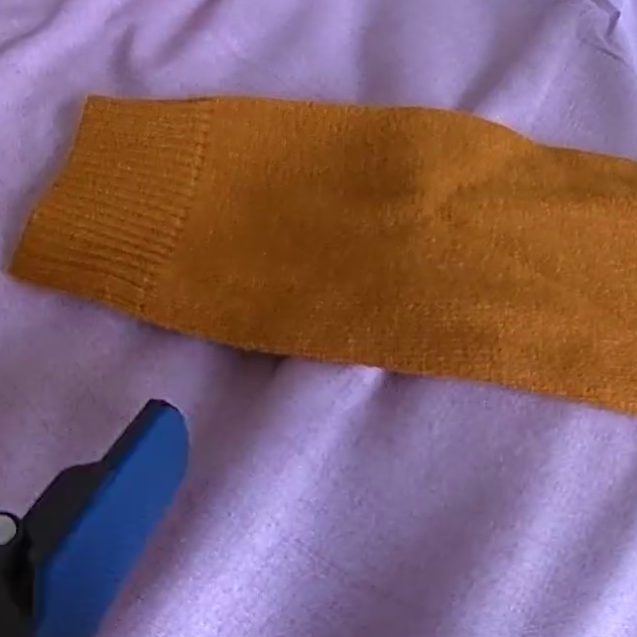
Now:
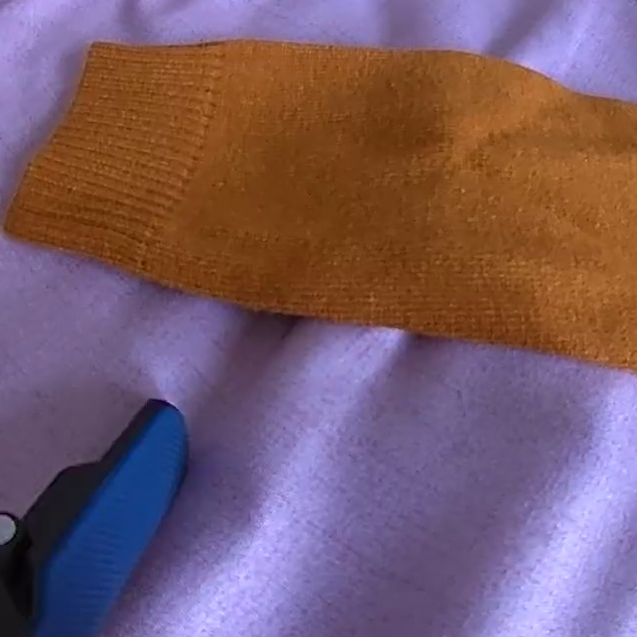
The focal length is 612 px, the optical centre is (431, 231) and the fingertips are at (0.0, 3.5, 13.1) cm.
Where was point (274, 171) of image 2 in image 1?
[260, 221]
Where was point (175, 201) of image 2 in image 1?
[169, 249]
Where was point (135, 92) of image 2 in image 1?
[129, 144]
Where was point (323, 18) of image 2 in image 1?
[304, 72]
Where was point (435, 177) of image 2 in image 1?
[407, 227]
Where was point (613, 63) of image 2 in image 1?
[578, 111]
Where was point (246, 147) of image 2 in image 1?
[234, 198]
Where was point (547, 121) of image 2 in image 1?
[512, 173]
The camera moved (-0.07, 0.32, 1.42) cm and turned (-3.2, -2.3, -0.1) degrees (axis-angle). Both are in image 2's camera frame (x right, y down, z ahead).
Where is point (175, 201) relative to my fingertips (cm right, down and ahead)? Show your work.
In image 1: (169, 249)
Lens distortion: too large to triangulate
Depth by eye ≈ 13.8 cm
Right of the camera ≈ -6.2 cm
Down from the camera ≈ -0.7 cm
From the fingertips = (right, down, depth) - fingertips = (-6.2, -0.7, 13.8) - (0.0, 3.5, 13.1) = (-6.2, -4.2, 0.7) cm
Is that point where the fingertips would close? no
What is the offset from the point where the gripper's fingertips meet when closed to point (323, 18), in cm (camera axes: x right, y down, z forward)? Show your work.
In image 1: (304, 72)
Lens distortion: too large to triangulate
Depth by eye ≈ 20.3 cm
Right of the camera ≈ -3.8 cm
Down from the camera ≈ -7.5 cm
From the fingertips = (right, down, depth) - fingertips = (-3.8, -7.5, 20.3) - (0.0, 3.5, 13.1) = (-3.8, -11.0, 7.2) cm
Is that point where the fingertips would close? no
